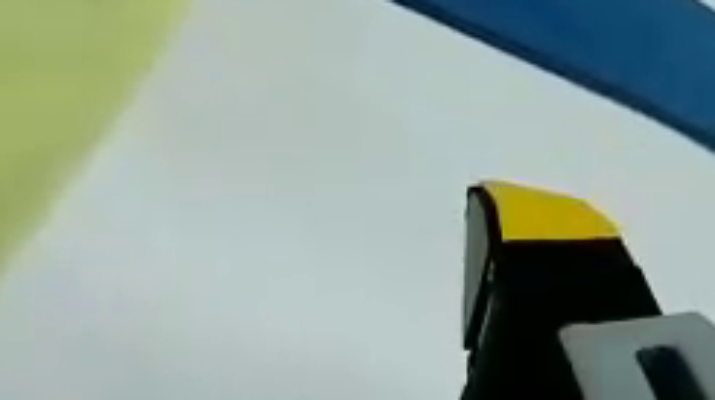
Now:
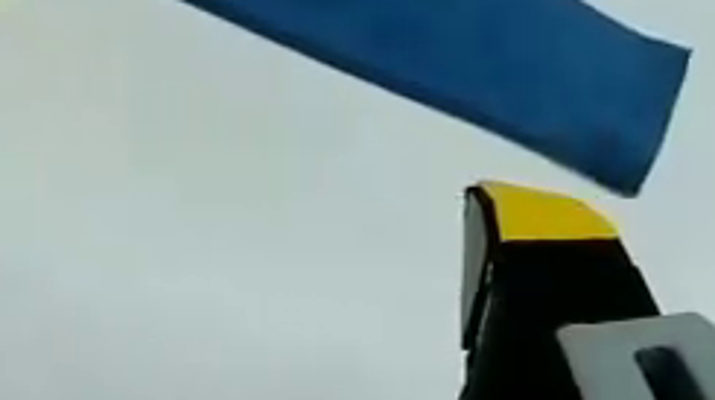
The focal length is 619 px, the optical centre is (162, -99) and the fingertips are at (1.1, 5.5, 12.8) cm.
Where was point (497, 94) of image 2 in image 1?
[662, 91]
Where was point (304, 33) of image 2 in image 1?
[499, 32]
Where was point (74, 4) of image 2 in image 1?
[284, 1]
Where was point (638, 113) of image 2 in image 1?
out of view
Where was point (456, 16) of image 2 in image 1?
[617, 20]
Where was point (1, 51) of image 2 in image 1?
[214, 41]
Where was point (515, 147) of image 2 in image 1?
[679, 136]
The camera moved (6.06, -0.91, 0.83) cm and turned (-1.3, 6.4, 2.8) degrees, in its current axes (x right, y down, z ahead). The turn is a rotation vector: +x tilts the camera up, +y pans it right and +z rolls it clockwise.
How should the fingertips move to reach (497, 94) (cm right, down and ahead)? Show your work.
Same point in image 1: (662, 91)
Lens distortion: too large to triangulate
Depth by eye ~ 20.2 cm
Right of the camera ~ 12.7 cm
Down from the camera ~ 7.3 cm
Offset = (right, down, depth) - fingertips = (12.7, 7.3, 20.2) - (1.1, 5.5, 12.8) = (11.6, 1.8, 7.4) cm
Between the fingers? no
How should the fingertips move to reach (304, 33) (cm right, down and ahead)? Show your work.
Same point in image 1: (499, 32)
Lens distortion: too large to triangulate
Depth by eye ~ 23.8 cm
Right of the camera ~ 5.7 cm
Down from the camera ~ 5.3 cm
Offset = (right, down, depth) - fingertips = (5.7, 5.3, 23.8) - (1.1, 5.5, 12.8) = (4.6, -0.2, 11.0) cm
Between the fingers? no
